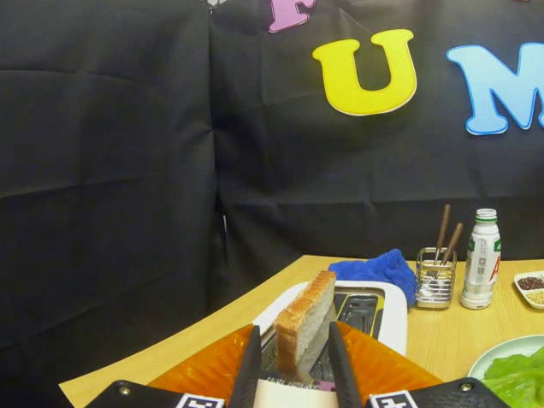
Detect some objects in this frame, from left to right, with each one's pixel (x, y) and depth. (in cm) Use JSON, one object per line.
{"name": "colorful letter", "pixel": [343, 91], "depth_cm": 70.6}
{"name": "blue cloth", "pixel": [391, 267], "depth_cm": 51.1}
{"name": "metal wire utensil holder", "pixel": [435, 280], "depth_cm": 44.9}
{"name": "white bottle", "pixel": [482, 259], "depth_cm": 37.8}

